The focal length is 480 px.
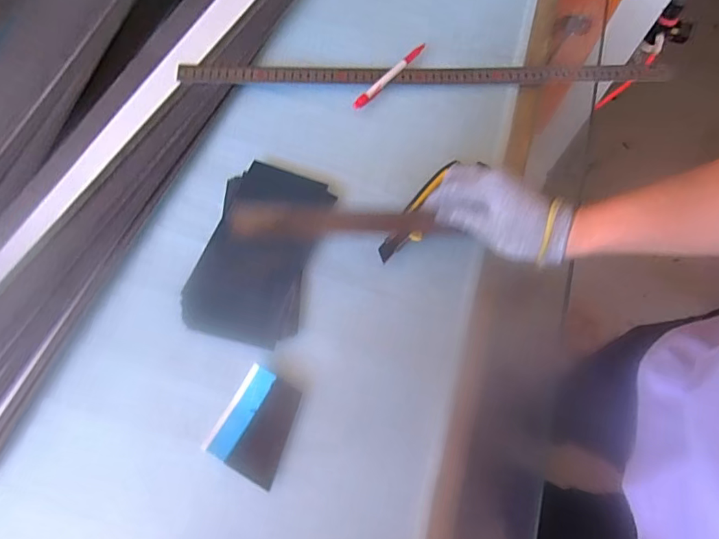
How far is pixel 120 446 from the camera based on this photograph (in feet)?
1.491

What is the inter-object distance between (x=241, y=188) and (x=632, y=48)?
0.915 metres

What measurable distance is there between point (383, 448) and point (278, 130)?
0.385 meters

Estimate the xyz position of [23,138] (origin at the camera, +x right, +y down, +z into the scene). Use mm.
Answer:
(-393, -153, 561)

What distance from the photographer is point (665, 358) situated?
0.417 meters

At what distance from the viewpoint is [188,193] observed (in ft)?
1.804

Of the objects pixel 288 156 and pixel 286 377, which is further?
pixel 288 156

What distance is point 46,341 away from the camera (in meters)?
0.487

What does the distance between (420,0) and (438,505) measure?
2.040 feet

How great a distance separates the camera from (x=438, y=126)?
0.593 meters

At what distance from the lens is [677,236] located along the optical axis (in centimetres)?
38.9

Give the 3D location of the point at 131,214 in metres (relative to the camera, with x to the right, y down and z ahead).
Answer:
(-0.256, -0.061, 0.537)

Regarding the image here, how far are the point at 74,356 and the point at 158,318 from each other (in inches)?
3.45

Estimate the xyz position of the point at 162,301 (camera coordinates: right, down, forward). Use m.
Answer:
(-0.209, 0.034, 0.510)

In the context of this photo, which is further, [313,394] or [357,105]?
[357,105]

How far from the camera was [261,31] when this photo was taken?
0.630 metres

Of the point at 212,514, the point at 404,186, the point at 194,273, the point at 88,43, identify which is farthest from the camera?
the point at 88,43

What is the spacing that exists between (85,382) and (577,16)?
104.1 centimetres

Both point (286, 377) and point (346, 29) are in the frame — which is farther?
point (346, 29)

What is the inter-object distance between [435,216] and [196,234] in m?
0.267

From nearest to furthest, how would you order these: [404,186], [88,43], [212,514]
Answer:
[212,514]
[404,186]
[88,43]

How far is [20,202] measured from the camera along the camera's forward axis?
526 mm

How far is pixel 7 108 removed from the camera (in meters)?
0.581
